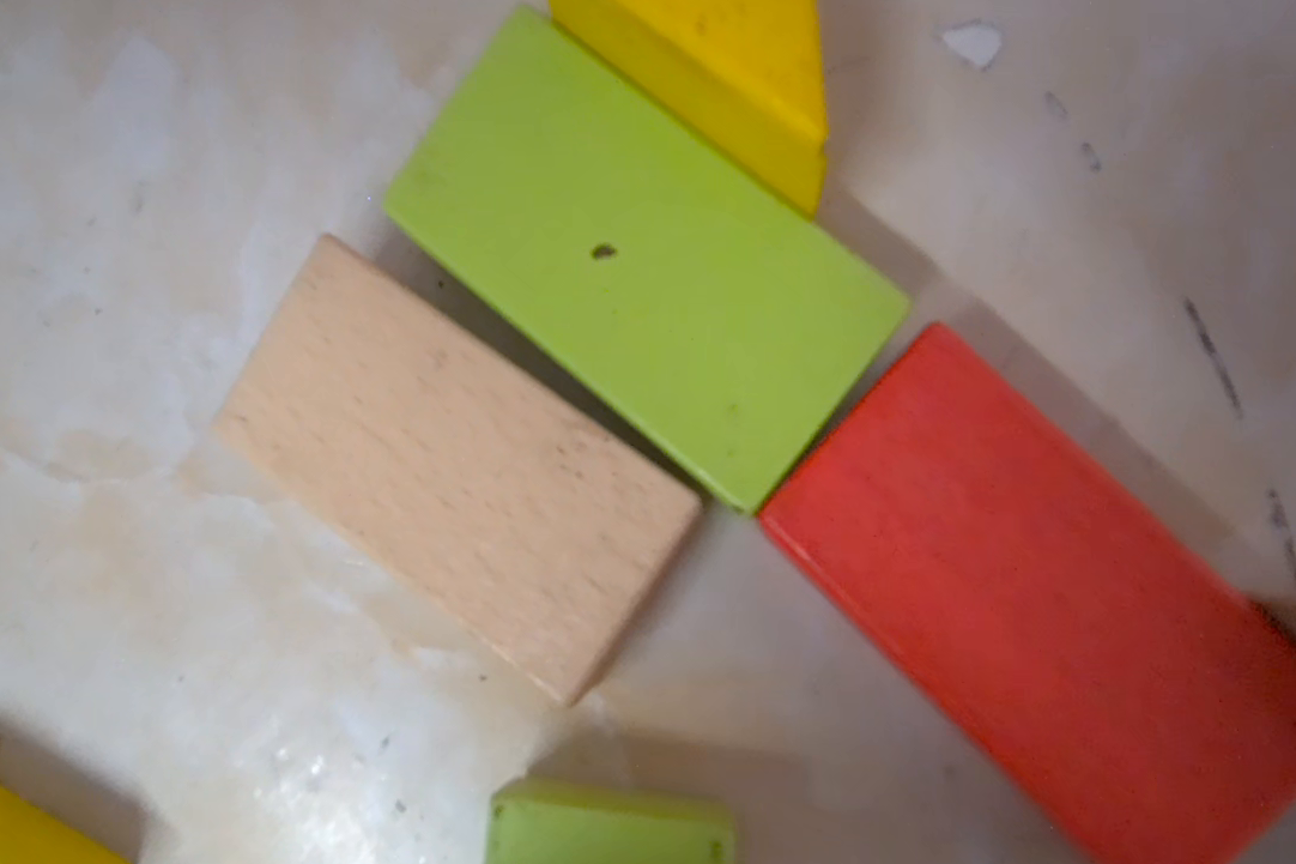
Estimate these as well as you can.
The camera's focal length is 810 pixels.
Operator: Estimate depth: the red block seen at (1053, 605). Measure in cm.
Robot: 8.9cm
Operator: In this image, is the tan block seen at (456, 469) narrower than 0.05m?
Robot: yes
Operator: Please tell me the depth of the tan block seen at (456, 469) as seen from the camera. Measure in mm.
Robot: 102mm
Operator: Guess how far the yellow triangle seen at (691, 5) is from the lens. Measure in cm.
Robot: 8.3cm
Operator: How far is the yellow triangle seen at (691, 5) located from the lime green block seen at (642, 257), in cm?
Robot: 2.5cm
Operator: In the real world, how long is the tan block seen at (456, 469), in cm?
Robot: 6.0cm
